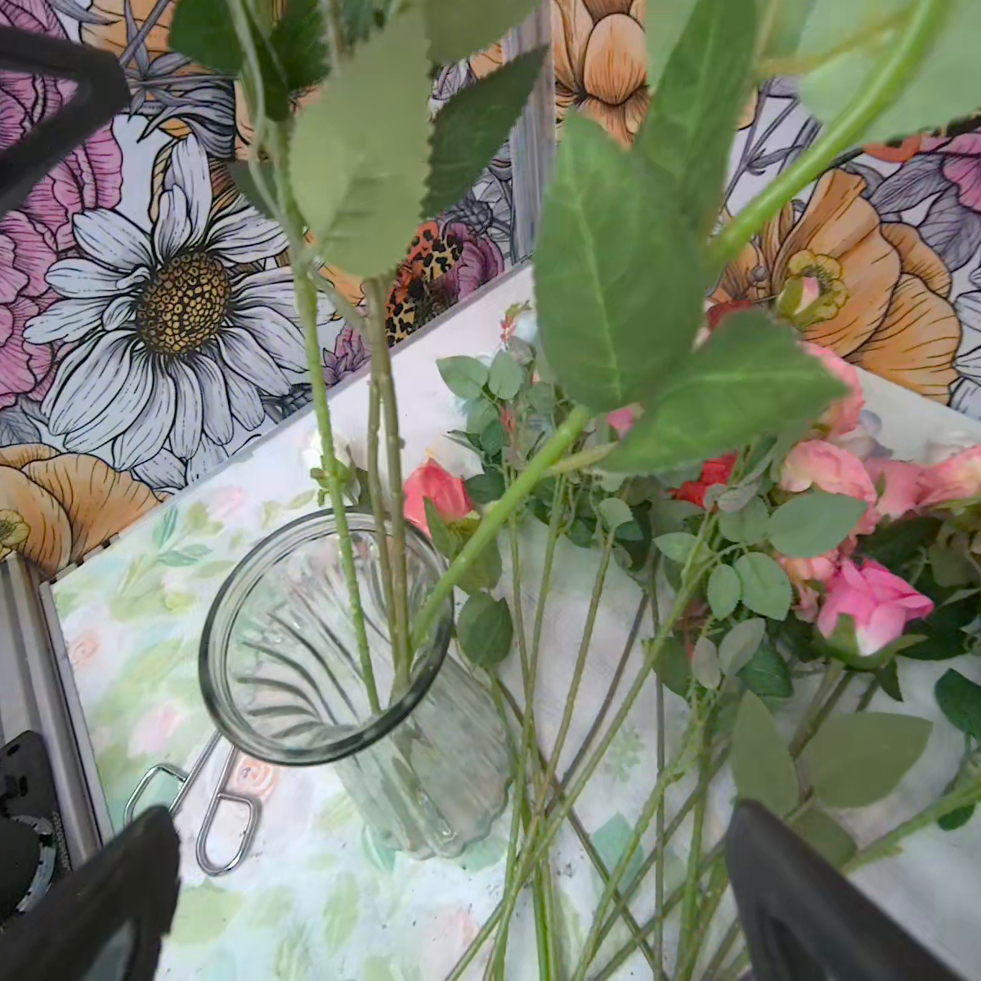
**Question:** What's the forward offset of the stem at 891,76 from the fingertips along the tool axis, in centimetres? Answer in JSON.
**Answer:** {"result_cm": 4}

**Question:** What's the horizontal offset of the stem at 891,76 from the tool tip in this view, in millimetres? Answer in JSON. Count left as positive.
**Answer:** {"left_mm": -64}

